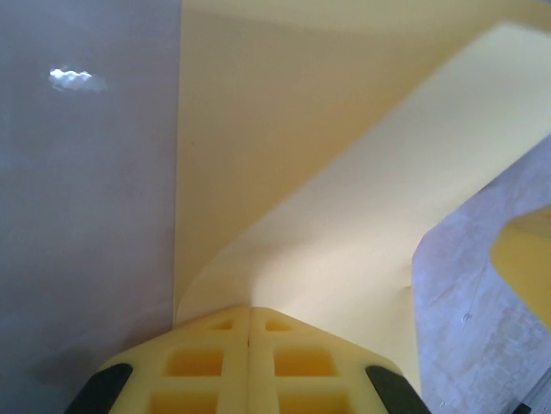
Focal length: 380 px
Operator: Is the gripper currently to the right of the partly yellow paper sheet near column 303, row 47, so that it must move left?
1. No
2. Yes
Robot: 1
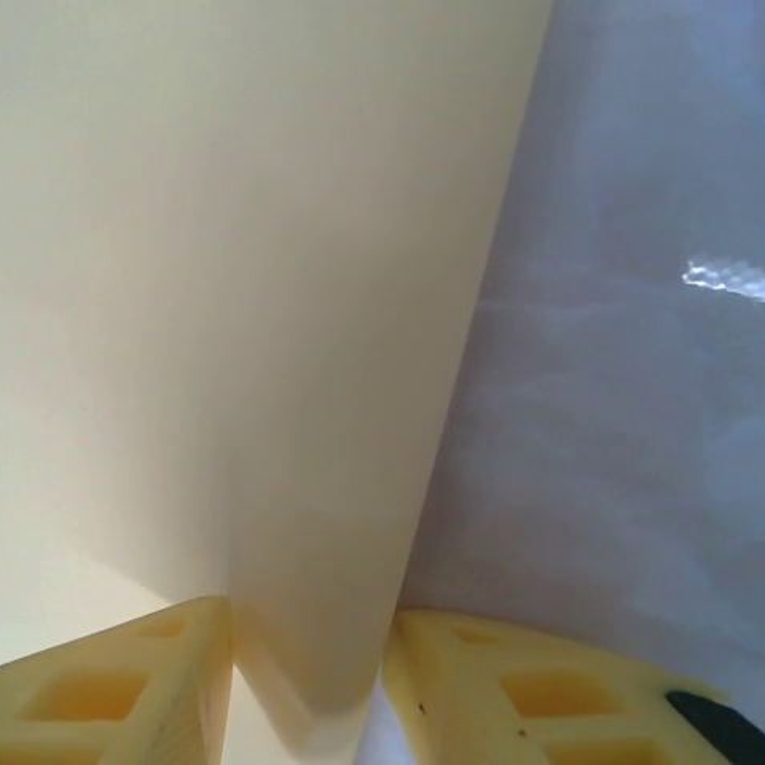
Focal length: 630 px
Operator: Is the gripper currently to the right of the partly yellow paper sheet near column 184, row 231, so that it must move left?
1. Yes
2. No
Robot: 1
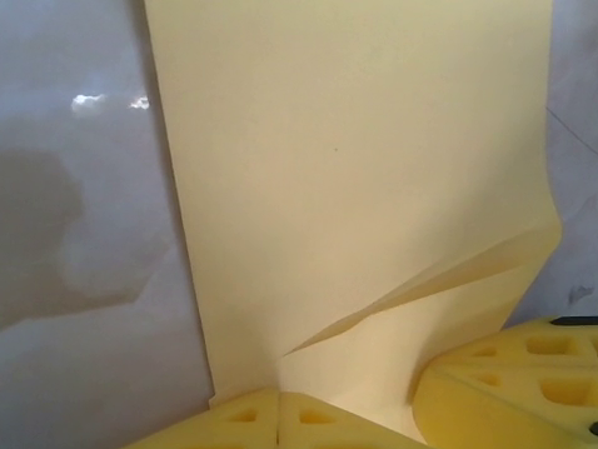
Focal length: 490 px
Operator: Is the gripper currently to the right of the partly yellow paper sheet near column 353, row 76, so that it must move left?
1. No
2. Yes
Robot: 1
